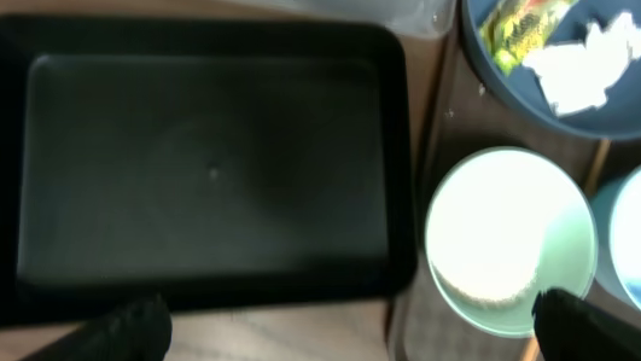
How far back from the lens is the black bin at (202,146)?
About 28.8 cm.

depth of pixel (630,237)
About 30.2 cm.

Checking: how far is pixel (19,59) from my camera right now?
About 27.5 cm.

